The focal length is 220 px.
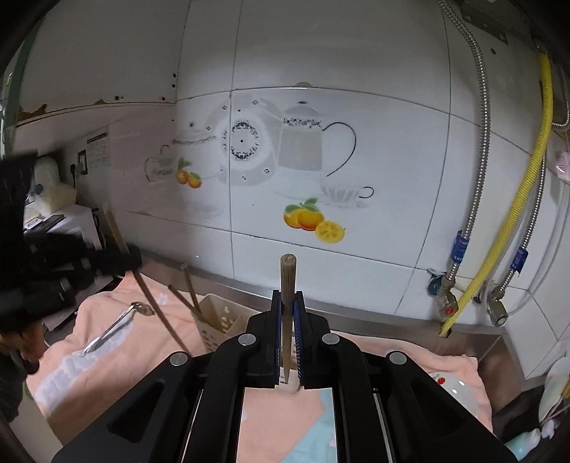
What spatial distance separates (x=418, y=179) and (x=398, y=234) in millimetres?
90

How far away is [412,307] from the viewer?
1.138 ft

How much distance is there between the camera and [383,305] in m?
0.365

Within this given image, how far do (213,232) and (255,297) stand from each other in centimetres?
15.0

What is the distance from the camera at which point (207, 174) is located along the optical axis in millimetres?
359

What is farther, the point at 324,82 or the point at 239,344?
the point at 324,82

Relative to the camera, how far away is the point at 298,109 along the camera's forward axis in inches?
10.59

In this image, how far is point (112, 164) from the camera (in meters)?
0.428

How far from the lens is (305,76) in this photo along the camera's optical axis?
9.55 inches

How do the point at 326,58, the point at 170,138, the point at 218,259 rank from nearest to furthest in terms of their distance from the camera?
the point at 326,58 < the point at 170,138 < the point at 218,259

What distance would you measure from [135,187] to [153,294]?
0.933 feet

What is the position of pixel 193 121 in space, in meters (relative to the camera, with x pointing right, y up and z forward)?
(-0.160, 0.213, 0.320)

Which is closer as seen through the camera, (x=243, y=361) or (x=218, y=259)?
(x=243, y=361)

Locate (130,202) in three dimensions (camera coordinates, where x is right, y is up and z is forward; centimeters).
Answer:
(-39.6, 10.4, 45.8)

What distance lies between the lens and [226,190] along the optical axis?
36.2cm

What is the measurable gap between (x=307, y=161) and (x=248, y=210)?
13.0cm

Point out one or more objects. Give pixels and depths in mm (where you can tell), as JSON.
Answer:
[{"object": "metal spoon", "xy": [142, 308], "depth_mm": 435}, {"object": "beige utensil basket", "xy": [223, 326]}]

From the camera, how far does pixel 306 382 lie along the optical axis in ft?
0.220
